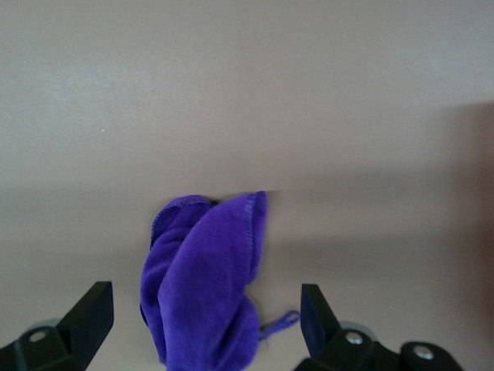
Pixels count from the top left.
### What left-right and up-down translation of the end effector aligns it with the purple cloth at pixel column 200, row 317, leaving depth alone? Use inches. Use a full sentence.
Getting the TCP in line with the purple cloth takes 0.4 in to the left and 2.1 in down.

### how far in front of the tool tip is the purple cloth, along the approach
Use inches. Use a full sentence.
Ignoring sideways offset, the purple cloth is ahead of the fingertips along the tool axis by 2.5 in.

